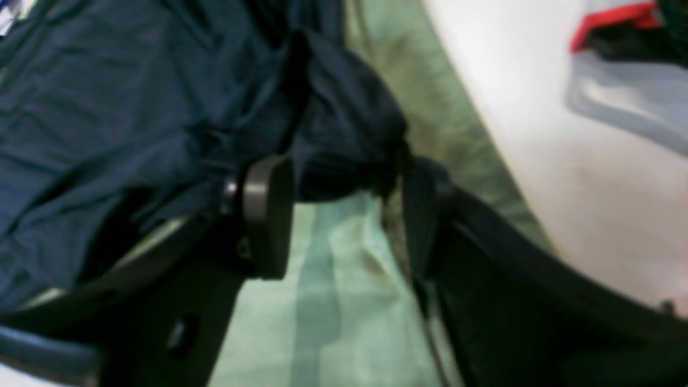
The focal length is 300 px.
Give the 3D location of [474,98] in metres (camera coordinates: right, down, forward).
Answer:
(0.063, -0.047, 0.143)

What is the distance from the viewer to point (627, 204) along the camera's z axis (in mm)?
115

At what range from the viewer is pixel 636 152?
0.12 metres

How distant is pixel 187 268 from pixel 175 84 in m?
0.19

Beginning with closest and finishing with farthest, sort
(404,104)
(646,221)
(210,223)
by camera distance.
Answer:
(210,223)
(646,221)
(404,104)

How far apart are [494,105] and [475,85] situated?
1.4 cm

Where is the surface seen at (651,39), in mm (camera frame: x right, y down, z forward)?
(123, -62, 115)

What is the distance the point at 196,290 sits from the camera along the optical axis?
6.9cm

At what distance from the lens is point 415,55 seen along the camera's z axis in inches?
6.20

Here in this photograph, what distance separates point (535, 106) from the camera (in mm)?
133

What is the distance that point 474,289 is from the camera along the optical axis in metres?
0.07

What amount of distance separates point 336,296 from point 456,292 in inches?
3.10

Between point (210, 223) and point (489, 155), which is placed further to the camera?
point (489, 155)

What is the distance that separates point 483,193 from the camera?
131 millimetres

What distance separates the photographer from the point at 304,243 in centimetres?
16.0

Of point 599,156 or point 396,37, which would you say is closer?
point 599,156

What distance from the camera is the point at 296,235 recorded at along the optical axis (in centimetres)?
16.2

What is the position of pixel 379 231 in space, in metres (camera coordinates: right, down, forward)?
(0.017, 0.018, 0.141)

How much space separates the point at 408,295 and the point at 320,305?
47 mm

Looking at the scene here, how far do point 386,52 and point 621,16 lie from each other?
10.1 cm

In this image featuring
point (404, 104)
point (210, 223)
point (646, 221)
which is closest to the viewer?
point (210, 223)

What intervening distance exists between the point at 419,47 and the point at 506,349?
14.7 cm

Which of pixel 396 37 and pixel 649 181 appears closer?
pixel 649 181
